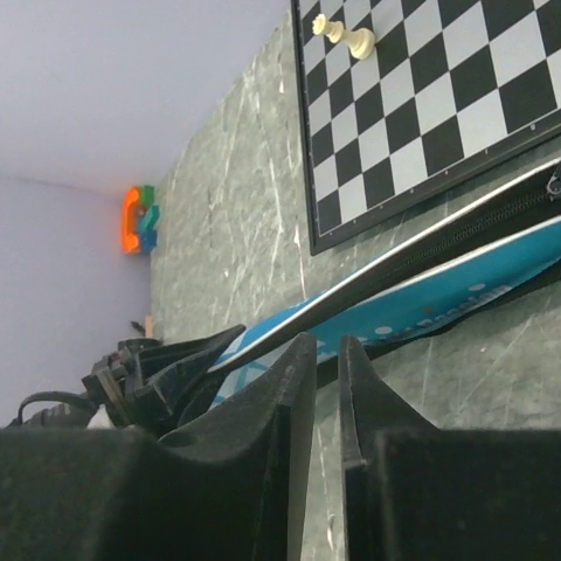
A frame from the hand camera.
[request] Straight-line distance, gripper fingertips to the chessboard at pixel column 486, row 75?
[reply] 271mm
